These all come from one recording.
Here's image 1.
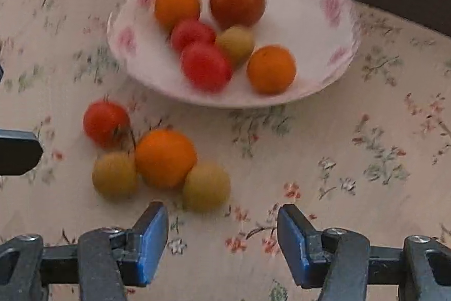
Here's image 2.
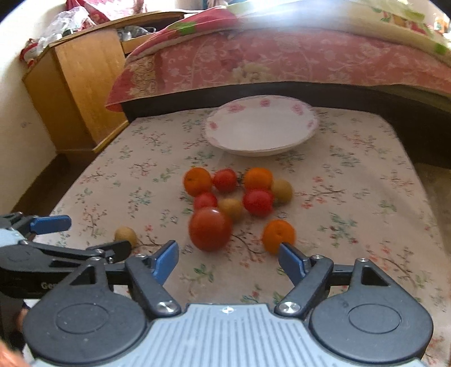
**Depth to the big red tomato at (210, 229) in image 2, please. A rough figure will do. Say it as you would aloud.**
seven inches

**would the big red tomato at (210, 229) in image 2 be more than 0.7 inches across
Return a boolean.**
true

